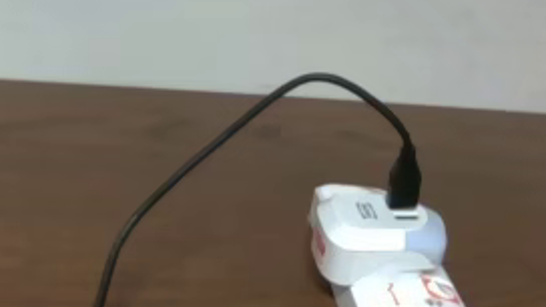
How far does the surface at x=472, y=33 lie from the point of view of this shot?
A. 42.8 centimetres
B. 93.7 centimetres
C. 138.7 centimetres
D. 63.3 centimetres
D. 63.3 centimetres
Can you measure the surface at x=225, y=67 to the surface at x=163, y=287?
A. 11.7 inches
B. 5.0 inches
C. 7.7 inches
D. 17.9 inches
A. 11.7 inches
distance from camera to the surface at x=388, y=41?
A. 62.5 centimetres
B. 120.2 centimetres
A. 62.5 centimetres
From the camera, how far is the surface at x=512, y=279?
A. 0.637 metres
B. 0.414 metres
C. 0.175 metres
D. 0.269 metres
B. 0.414 metres
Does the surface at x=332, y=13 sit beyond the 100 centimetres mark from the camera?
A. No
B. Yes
A. No
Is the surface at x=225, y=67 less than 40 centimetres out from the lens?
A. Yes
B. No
B. No
